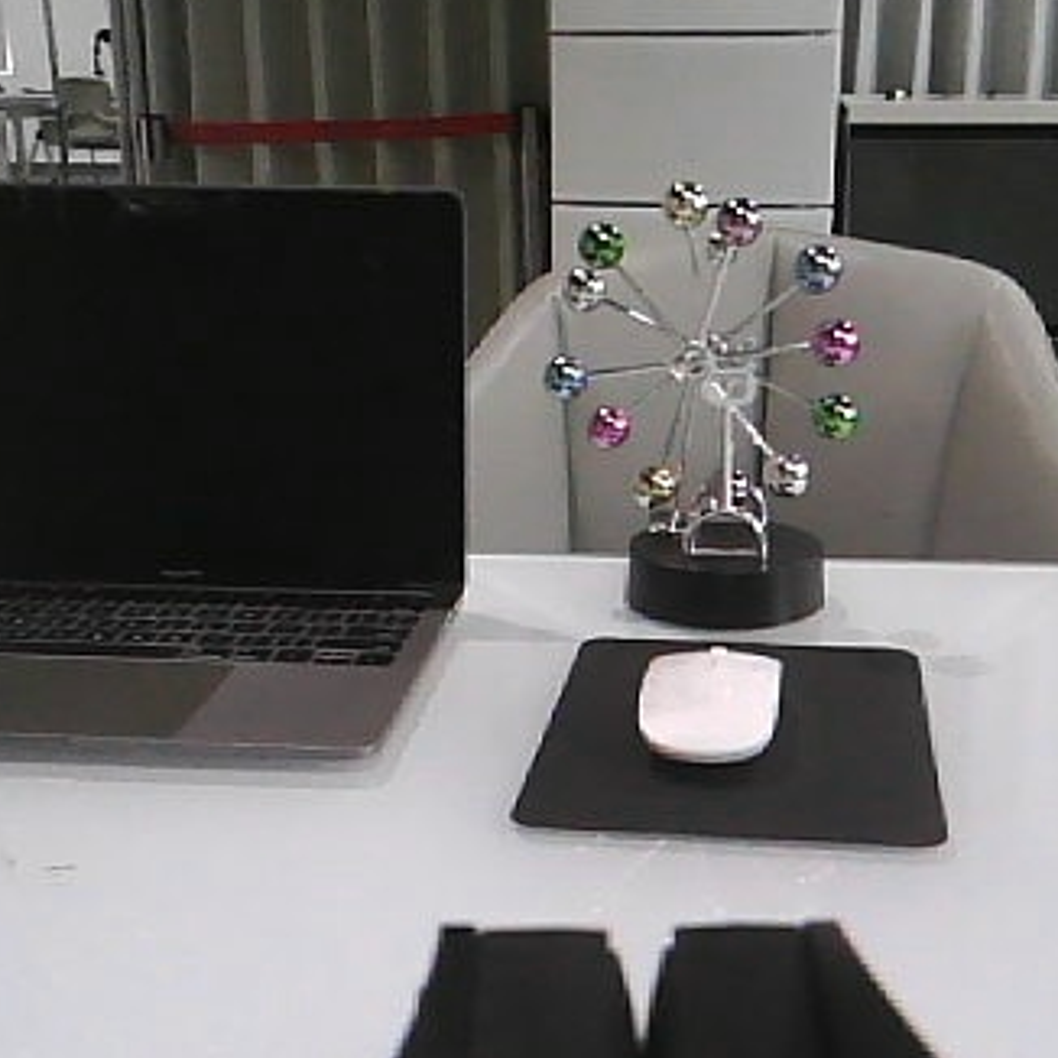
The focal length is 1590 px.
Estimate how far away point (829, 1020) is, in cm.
10.4
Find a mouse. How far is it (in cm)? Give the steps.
Location: (712, 705)
Opposite edges: (637, 705), (777, 705)
Size in the image = 777 - 637 = 140 px
Actual size ~ 5.7 cm
Depth = focal length * actual size / size in the image = 1590 * 5.7 / 140 = 64.7 cm
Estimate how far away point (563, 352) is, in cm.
105.3
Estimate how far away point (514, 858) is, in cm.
58.1
